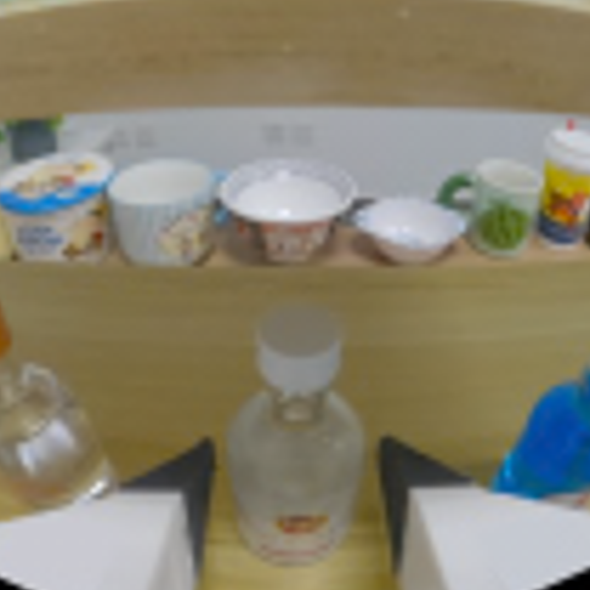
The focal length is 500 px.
Q: the depth at the spot at x=8, y=314? Reply in plain English.
A: The z-distance from the camera to the spot at x=8, y=314 is 0.252 metres.
Q: At what distance from the camera does the blue bottle near x=581, y=422 appear? Reply in plain English.
A: The image puts the blue bottle near x=581, y=422 at a depth of 0.125 metres.
Q: Is the spot at x=303, y=541 at less than 0.071 metres from the camera?
A: no
Q: Please give distance of the worktop near x=161, y=314 from the blue bottle near x=581, y=422. Reply in plain English.
A: Measured in 3D, the distance from the worktop near x=161, y=314 to the blue bottle near x=581, y=422 is 0.206 metres.
Q: Give the depth of the worktop near x=161, y=314 relative to the camera. Reply in plain English.
A: The z-distance from the camera to the worktop near x=161, y=314 is 0.259 metres.
Q: What's the front-to-back distance from the spot at x=354, y=553 to the spot at x=286, y=252, relative to the camera? Reply in plain English.
A: Along the optical axis, the spot at x=286, y=252 is offset behind the spot at x=354, y=553 by 0.370 metres.
Q: In this picture, how far from the camera is the spot at x=360, y=309? Reply in plain English.
A: The spot at x=360, y=309 lies at roughly 0.262 metres from the camera.
Q: Need the camera-distance difference: the spot at x=496, y=280 minus the spot at x=445, y=348. Reply in plain English.
A: Behind the spot at x=445, y=348, at a greater camera distance, sits the spot at x=496, y=280, by 0.041 metres.
